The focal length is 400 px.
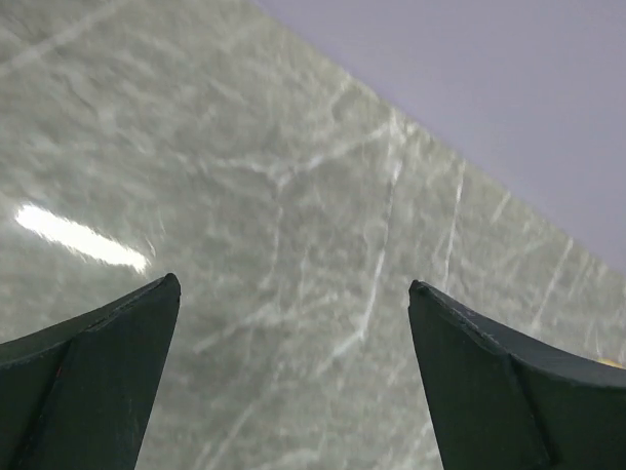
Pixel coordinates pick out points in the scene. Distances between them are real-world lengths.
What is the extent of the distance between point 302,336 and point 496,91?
322 mm

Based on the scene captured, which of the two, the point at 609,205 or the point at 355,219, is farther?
the point at 609,205

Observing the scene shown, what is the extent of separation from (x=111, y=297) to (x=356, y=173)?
27.7 cm

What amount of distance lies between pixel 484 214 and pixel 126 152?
1.438 ft

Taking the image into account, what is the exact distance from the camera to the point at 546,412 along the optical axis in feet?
0.208

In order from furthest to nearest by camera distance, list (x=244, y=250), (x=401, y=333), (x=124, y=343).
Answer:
1. (x=401, y=333)
2. (x=244, y=250)
3. (x=124, y=343)

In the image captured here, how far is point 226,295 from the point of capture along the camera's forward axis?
376mm

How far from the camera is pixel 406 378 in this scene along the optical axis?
1.500 feet

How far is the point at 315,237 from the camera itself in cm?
42.3

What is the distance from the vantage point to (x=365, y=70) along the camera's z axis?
0.456 metres

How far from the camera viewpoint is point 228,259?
1.246ft

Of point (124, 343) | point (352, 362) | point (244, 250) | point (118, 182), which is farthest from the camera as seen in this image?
point (352, 362)

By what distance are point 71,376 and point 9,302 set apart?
286 mm

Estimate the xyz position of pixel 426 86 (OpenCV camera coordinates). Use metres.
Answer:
(0.125, -0.164, 0.446)

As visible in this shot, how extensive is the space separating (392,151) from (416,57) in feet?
0.346

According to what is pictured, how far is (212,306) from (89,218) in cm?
12.9

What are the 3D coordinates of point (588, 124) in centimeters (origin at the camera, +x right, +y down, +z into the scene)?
(28.3, -11.3, 41.3)

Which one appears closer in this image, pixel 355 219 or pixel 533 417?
pixel 533 417

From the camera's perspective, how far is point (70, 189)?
1.073 feet

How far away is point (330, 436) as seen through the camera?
409 millimetres

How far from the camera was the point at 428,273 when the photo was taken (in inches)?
19.11

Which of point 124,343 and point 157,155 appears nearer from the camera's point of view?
point 124,343

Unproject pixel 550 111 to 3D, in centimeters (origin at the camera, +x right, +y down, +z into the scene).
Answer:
(24.6, -12.8, 41.6)
